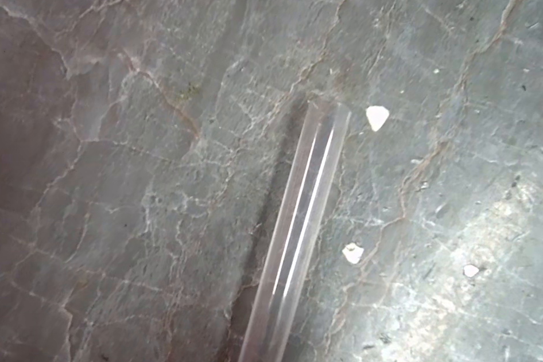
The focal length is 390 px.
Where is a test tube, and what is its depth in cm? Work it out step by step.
Position in the image: (328, 117)
Edge pixels: (248, 324), (288, 336)
Size in the image = sqrt((288 - 248)^2 + (336 - 324)^2) = 42 px
Physical size ≈ 1.5 cm
Distance = focal length * physical size / size in the image = 390 * 1.5 / 42 = 13.9 cm
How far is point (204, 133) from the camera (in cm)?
14.5
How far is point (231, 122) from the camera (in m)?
0.145
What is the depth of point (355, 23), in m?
0.147
